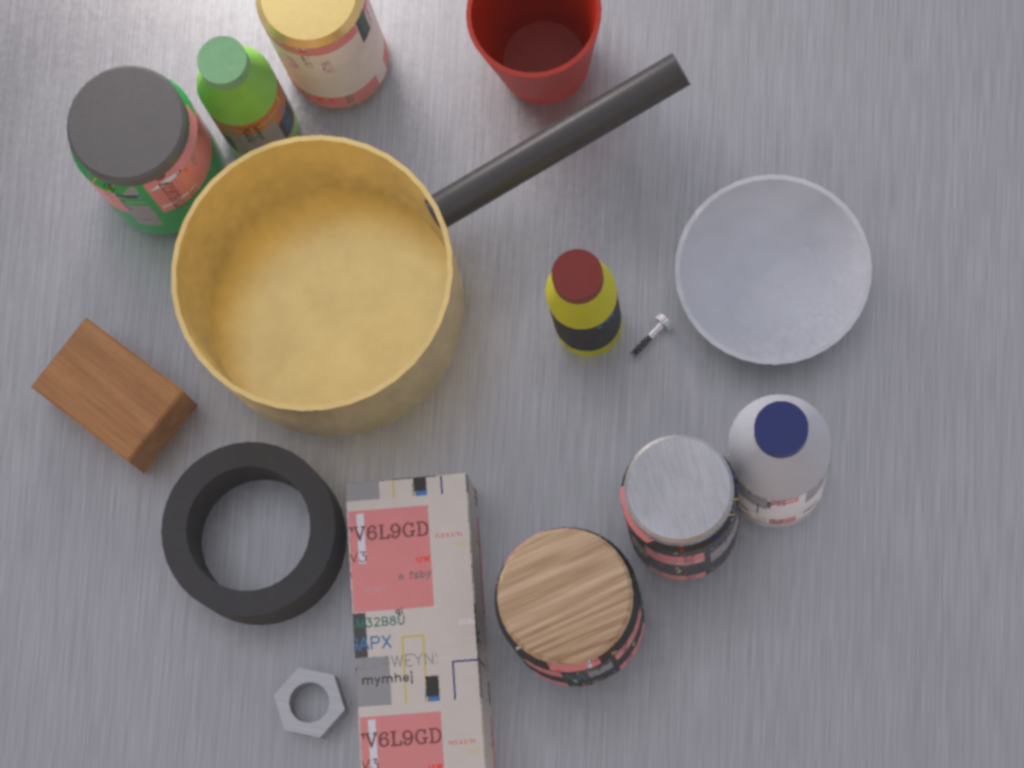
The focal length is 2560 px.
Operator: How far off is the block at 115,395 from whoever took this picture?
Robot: 1.57 m or so.
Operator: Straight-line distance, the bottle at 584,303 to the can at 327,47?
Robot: Straight line: 0.22 m.
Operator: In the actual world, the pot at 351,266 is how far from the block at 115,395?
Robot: My estimate is 0.17 m.
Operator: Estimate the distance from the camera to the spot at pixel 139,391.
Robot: About 1.57 m from the camera.
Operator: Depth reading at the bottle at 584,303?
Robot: 1.49 m or so.
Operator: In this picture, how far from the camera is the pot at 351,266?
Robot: 1.62 m from the camera.
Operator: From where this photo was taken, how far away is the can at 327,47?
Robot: Maybe 1.53 m.
